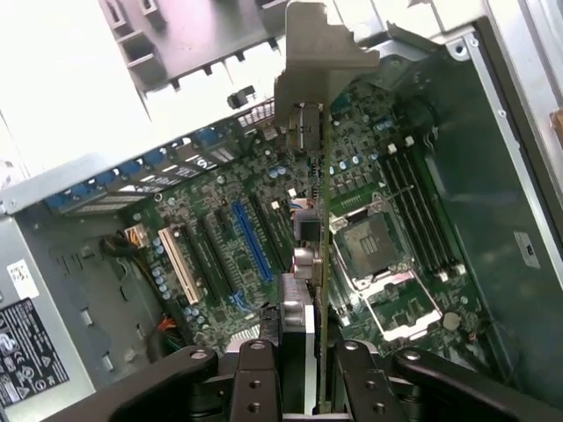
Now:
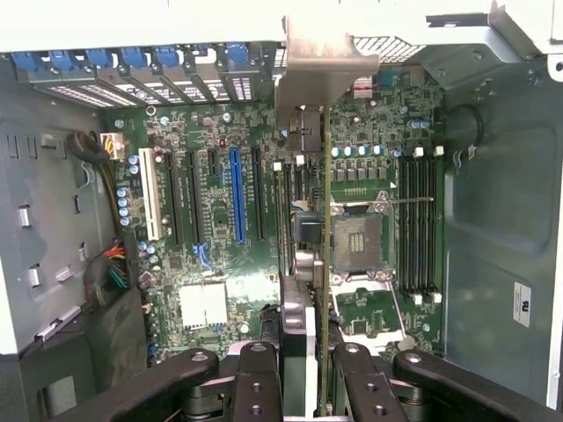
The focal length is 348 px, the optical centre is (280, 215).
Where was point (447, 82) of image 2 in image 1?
[387, 85]
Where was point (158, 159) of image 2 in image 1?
[176, 234]
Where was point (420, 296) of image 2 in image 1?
[444, 273]
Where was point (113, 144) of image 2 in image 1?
[137, 235]
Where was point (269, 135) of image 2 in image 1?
[260, 181]
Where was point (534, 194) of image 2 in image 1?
[491, 153]
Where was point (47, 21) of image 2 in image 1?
[62, 167]
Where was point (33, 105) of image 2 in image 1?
[68, 228]
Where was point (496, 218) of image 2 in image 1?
[476, 182]
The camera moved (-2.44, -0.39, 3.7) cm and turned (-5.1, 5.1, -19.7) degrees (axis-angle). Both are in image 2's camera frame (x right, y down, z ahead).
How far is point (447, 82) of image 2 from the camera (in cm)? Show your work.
Same point in image 1: (387, 85)
Lens distortion: small
With the camera's turn undone = (387, 85) rotated by (5.1, -5.1, 19.7) degrees = (400, 93)
Disparity in x = 400 − 447 = -47 px
Pixels from centre = 400 − 280 = 120 px
Depth = (focal length × move right − pixels from centre × move ahead) ÷ disparity = (348 × (-2.44) − 120 × 3.7) ÷ (-47) = (-849.12 − 444) ÷ (-47) = -1293.12 ÷ (-47) = 27.5 cm
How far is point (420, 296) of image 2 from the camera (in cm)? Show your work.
Same point in image 1: (444, 273)
Lens distortion: small
With the camera's turn undone = (444, 273) rotated by (5.1, -5.1, 19.7) degrees = (384, 285)
Disparity in x = 384 − 420 = -36 px
Pixels from centre = 384 − 280 = 104 px
Depth = (focal length × move right − pixels from centre × move ahead) ÷ disparity = (348 × (-2.44) − 104 × 3.7) ÷ (-36) = (-849.12 − 384.8) ÷ (-36) = -1233.92 ÷ (-36) = 34.3 cm
